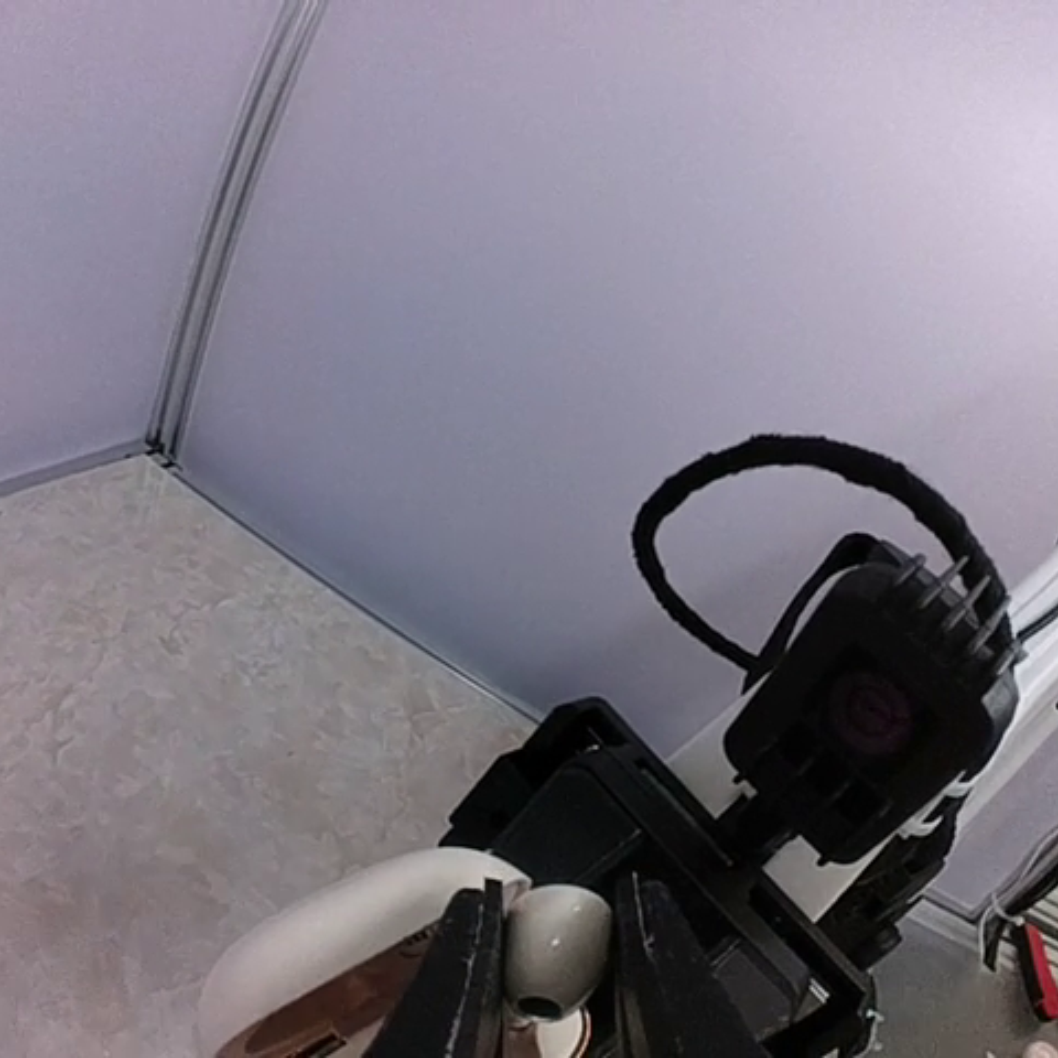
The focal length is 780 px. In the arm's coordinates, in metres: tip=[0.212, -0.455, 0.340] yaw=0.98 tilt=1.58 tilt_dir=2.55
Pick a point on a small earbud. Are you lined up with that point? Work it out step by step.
Small earbud: pixel (556, 924)
Spot straight below the gripper: (556, 915)
Error right in the image ≈ -0.004 m
Error up in the image ≈ -0.007 m
Image right, in the arm's axes = (cos(yaw), sin(yaw)) = (cos(0.98), sin(0.98)) = (0.557, 0.830)
Image up, in the arm's axes = (-sin(yaw), cos(yaw)) = (-0.830, 0.557)
Move = error right × image right + error up × image up = -0.004 × (0.557, 0.830) + (-0.007) × (-0.830, 0.557) = (0.004, -0.007) m
New position = tip + move = (0.212, -0.455) + (0.004, -0.007) = (0.216, -0.462) m
Distance to move = √(0.004² + (-0.007)²) = 0.008 m
Lined up (within 0.02 m)? 0.008 < 0.02, so yes
